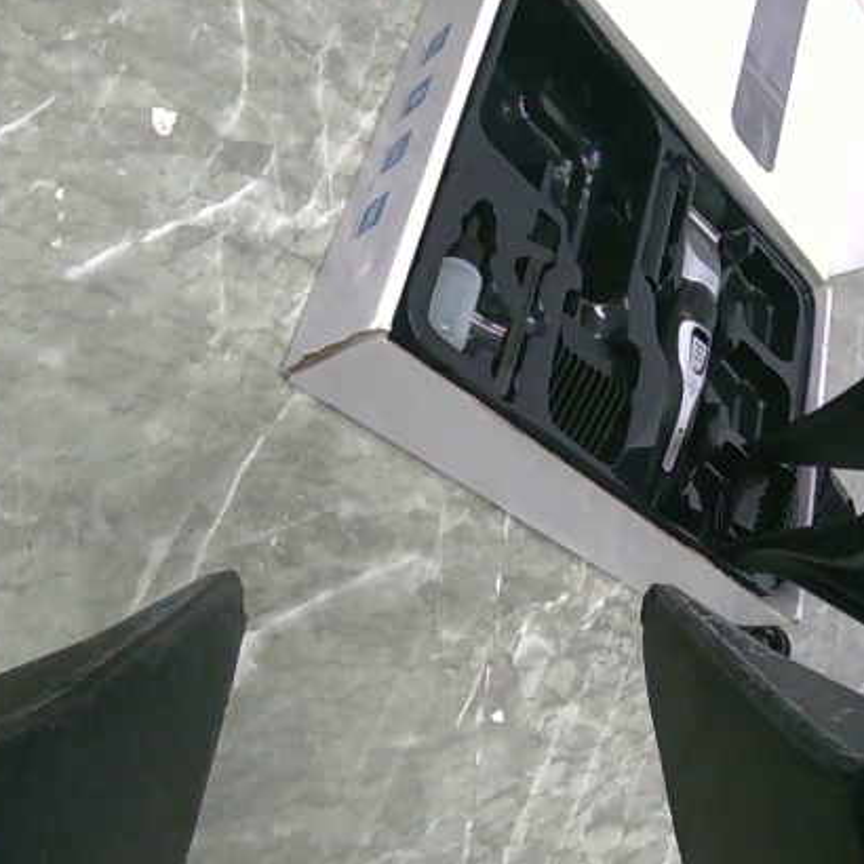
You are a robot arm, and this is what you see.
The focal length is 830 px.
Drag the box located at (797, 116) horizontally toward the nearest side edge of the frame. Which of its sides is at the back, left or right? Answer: Left.
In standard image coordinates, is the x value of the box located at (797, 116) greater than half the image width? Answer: Yes.
